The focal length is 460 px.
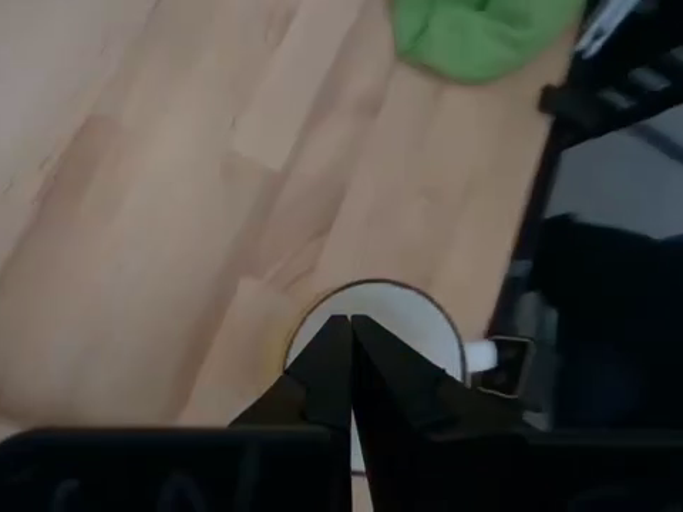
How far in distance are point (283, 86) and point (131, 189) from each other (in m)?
0.14

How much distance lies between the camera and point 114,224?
29.9cm

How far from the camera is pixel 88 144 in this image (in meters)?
0.30

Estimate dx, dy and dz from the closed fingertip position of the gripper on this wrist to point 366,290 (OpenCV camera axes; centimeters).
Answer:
(1.0, -0.3, 12.1)

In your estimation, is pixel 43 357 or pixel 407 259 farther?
pixel 407 259

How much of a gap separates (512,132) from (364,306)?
0.28m

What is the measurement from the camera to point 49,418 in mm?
270

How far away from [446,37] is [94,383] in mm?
377

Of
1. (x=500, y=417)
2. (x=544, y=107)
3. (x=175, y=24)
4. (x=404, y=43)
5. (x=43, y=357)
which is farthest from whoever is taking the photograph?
(x=544, y=107)

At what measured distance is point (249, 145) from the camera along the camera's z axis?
340 mm

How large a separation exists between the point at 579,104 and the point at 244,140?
32.3 cm

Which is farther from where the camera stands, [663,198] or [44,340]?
[663,198]

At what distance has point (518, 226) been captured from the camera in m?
0.42

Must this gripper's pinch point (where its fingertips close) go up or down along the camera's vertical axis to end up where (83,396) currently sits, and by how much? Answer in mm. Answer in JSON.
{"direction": "down", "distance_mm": 69}

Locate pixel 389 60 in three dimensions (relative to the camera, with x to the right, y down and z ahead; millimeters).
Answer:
(39, -165, 392)

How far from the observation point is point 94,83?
1.005 ft

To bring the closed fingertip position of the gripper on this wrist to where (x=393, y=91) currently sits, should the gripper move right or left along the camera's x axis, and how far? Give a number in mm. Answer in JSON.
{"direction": "right", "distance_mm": 40}

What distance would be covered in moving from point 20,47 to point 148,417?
0.858 feet

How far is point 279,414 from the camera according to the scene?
60 mm

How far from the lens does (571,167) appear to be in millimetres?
466

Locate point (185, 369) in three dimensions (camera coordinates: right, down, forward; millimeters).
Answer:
(-106, 76, 303)

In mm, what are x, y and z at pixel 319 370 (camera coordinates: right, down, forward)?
(-4, 19, 75)

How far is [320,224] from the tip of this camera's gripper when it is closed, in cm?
24.7

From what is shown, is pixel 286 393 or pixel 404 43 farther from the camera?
pixel 404 43

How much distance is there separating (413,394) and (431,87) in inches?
14.99

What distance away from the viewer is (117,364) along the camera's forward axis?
28.8 centimetres

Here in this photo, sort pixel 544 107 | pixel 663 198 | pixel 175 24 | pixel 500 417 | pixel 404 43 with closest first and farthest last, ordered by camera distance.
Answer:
pixel 500 417 < pixel 175 24 < pixel 404 43 < pixel 544 107 < pixel 663 198
